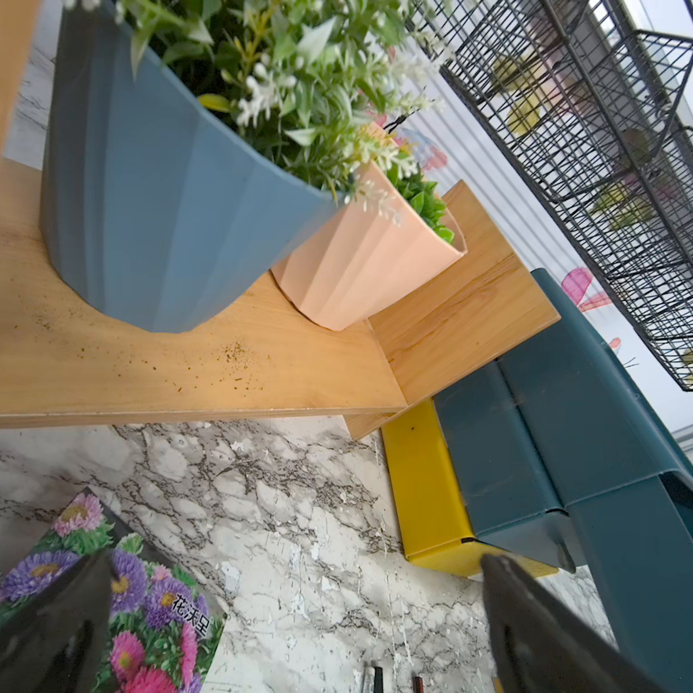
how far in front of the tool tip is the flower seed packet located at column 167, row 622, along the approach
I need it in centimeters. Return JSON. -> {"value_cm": 6.2}
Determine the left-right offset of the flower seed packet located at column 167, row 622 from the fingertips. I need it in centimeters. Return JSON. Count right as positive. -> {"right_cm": -6.7}
